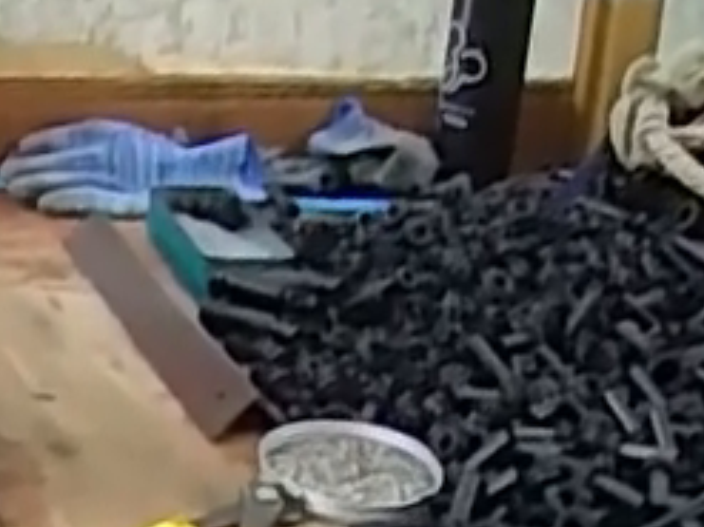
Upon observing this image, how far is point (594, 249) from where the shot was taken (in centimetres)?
104.9

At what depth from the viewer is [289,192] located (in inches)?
49.31

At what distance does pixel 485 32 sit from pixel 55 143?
0.348m

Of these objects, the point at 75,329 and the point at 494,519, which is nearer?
the point at 494,519

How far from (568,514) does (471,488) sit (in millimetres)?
46

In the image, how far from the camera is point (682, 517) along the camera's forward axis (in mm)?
793

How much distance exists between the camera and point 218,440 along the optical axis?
863 mm

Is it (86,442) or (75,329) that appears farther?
(75,329)

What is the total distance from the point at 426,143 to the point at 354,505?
51.4cm

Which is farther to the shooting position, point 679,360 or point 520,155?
point 520,155

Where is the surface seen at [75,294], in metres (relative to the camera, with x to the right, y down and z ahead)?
(-0.176, 0.020, 1.048)

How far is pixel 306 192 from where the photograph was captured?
1.252m

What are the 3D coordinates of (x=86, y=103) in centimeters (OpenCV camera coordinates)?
(-19.7, -11.9, 122.0)

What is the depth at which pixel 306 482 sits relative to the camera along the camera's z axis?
2.693 feet

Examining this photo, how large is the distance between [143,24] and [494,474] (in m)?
2.081

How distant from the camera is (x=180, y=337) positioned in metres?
0.963

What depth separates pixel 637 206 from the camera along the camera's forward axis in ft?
3.848

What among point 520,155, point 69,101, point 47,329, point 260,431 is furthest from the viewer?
point 520,155

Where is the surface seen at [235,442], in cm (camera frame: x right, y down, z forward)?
(-6.1, 9.3, 86.2)

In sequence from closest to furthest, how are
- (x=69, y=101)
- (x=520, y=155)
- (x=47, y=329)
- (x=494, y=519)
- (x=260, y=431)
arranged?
(x=494, y=519), (x=260, y=431), (x=47, y=329), (x=69, y=101), (x=520, y=155)

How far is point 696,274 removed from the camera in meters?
1.026

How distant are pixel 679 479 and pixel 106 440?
283 mm

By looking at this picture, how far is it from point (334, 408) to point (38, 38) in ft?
6.999
